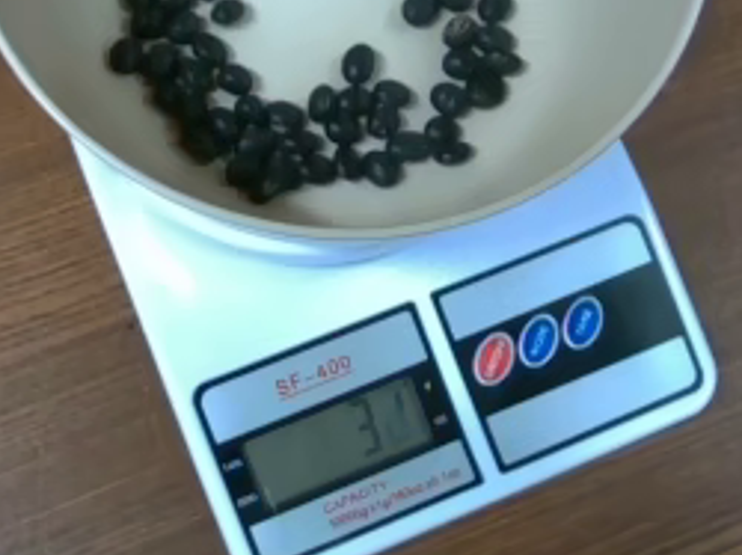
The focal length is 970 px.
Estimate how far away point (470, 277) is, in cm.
27.8
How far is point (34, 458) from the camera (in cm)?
28.3
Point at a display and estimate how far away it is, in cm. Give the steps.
Position in the image: (369, 431)
Edge pixels: (257, 477), (421, 407)
Span in the image = sqrt((421 - 257)^2 + (477 - 407)^2) = 178 px
Actual span ≈ 5.0 cm
Distance = focal length * actual span / span in the image = 970 * 5.0 / 178 = 27.2 cm
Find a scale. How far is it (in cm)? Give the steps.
Position in the image: (402, 375)
Edge pixels: (161, 376), (646, 193)
Span in the image = sqrt((646 - 161)^2 + (376 - 193)^2) = 518 px
Actual span ≈ 15.1 cm
Distance = focal length * actual span / span in the image = 970 * 15.1 / 518 = 28.3 cm
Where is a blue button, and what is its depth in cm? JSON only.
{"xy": [586, 313], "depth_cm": 28.1}
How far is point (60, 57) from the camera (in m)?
0.232
